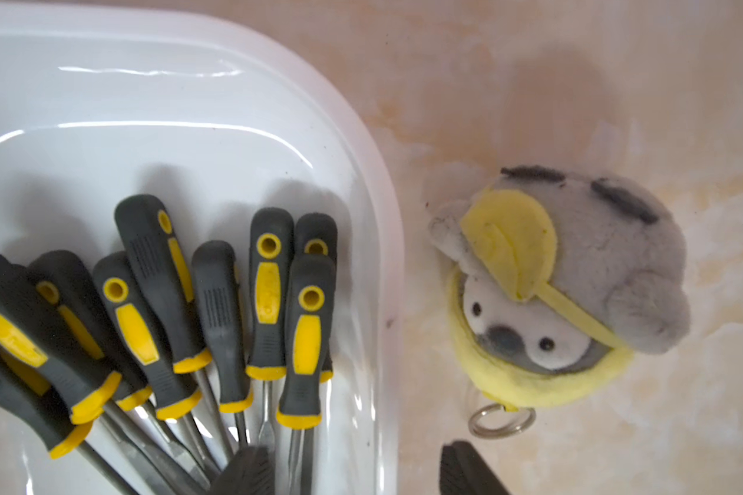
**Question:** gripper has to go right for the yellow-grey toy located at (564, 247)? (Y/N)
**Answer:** Y

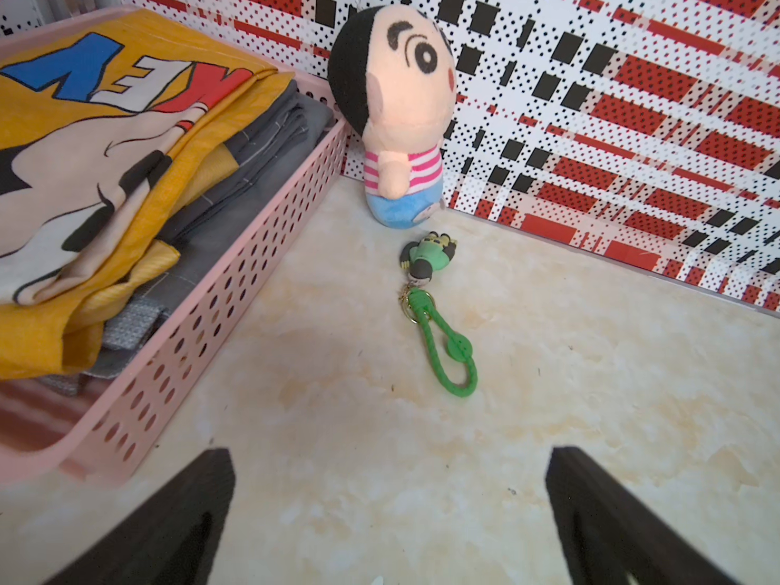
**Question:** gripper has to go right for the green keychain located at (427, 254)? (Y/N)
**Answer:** Y

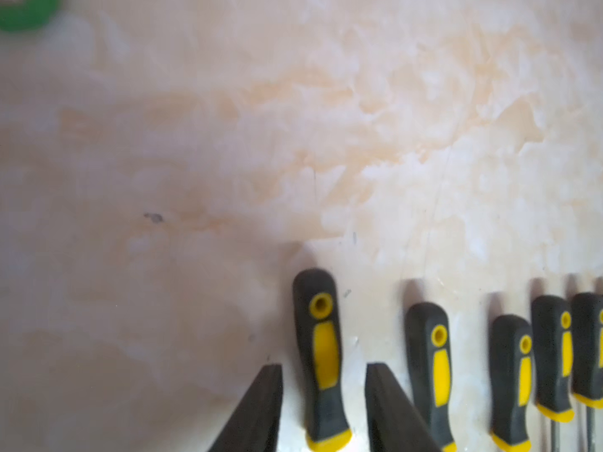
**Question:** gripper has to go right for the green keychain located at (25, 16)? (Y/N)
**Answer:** N

